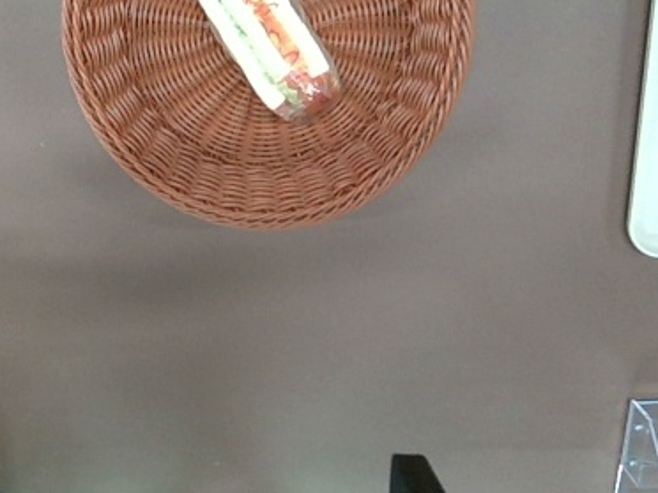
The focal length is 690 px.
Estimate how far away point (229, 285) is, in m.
0.62
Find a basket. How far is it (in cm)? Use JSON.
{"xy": [153, 76], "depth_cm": 54.6}
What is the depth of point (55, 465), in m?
0.70
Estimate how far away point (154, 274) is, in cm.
62.1
